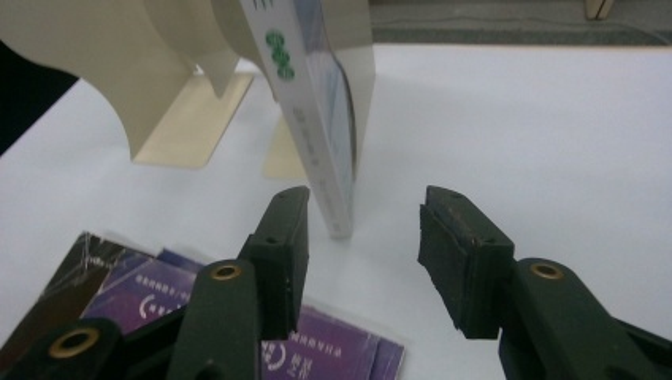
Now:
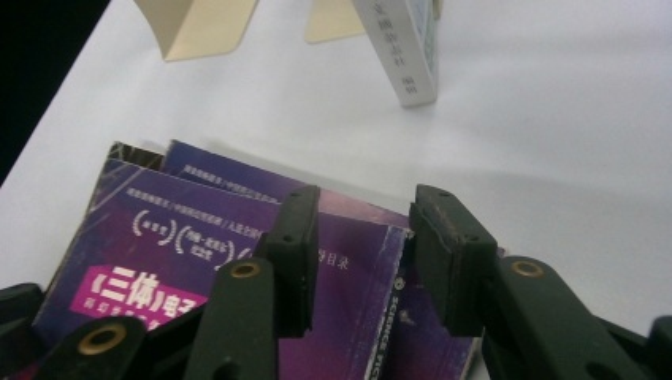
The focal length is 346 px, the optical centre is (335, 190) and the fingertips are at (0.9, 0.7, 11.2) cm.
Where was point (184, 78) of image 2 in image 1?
[152, 182]
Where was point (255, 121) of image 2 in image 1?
[220, 231]
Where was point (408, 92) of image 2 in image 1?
[334, 231]
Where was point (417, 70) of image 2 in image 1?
[342, 220]
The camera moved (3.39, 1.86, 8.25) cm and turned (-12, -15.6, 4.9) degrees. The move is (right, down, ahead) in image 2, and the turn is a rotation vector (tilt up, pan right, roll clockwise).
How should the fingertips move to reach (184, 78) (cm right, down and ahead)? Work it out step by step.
Same point in image 1: (152, 182)
Lens distortion: small
Without the rotation = (152, 182) rotated by (12, 15.6, -4.9) degrees = (254, 123)
Shift in x = 254 − 184 = 70 px
Pixels from centre = 254 − 335 = -81 px
Depth = (focal length × move right − pixels from centre × move ahead) ÷ shift = (346 × 3.39 − (-81) × 8.25) ÷ 70 = (1172.94 − (-668.25)) ÷ 70 = 1841.19 ÷ 70 = 26.3 cm
Right of the camera = (x − centre x) × depth ÷ focal length = (184 − 335) × 26.3 ÷ 346 = -11.5 cm
Down from the camera = (y − centre y) × depth ÷ focal length = (78 − 190) × 26.3 ÷ 346 = -8.5 cm
Offset = (right, down, depth) − fingertips = (-11.5, -8.5, 26.3) − (0.9, 0.7, 11.2) = (-12.4, -9.2, 15.1) cm
Between the fingers? no
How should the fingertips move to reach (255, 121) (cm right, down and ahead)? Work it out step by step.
Same point in image 1: (220, 231)
Lens distortion: small
Without the rotation = (220, 231) rotated by (12, 15.6, -4.9) degrees = (319, 163)
Shift in x = 319 − 255 = 64 px
Pixels from centre = 319 − 335 = -16 px
Depth = (focal length × move right − pixels from centre × move ahead) ÷ shift = (346 × 3.39 − (-16) × 8.25) ÷ 64 = (1172.94 − (-132)) ÷ 64 = 1304.94 ÷ 64 = 20.4 cm
Right of the camera = (x − centre x) × depth ÷ focal length = (255 − 335) × 20.4 ÷ 346 = -4.7 cm
Down from the camera = (y − centre y) × depth ÷ focal length = (121 − 190) × 20.4 ÷ 346 = -4.1 cm
Offset = (right, down, depth) − fingertips = (-4.7, -4.1, 20.4) − (0.9, 0.7, 11.2) = (-5.6, -4.8, 9.2) cm
Between the fingers? no
